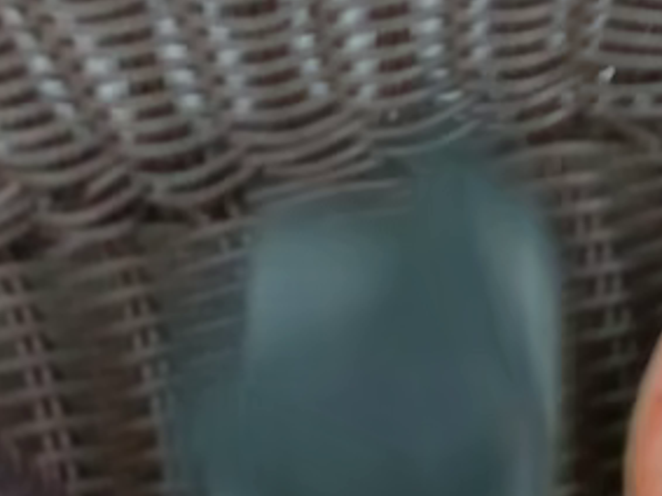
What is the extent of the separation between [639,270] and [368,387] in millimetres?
54

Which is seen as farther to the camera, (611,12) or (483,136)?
(483,136)

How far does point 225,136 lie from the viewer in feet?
0.829

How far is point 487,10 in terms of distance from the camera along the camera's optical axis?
0.239 meters

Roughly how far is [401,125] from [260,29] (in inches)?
1.44

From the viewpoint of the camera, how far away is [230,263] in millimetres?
261

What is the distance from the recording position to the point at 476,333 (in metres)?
0.250

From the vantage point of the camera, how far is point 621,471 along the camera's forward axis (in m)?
0.242

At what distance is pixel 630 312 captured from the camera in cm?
25.3

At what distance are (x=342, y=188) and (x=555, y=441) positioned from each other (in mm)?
60

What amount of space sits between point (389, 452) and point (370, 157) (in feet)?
0.177

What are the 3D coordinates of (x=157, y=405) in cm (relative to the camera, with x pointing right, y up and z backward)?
(-3.0, -2.8, -25.4)

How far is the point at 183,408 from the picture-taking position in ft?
0.832

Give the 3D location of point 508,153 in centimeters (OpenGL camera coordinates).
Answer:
(3.3, 1.8, -26.4)

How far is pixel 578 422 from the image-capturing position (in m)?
0.247

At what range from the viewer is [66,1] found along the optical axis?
0.223 meters

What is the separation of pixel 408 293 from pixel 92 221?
0.059 meters

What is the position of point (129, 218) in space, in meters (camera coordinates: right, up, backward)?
(-0.037, 0.005, -0.263)

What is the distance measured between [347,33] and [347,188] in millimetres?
34

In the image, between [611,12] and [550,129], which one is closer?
[611,12]
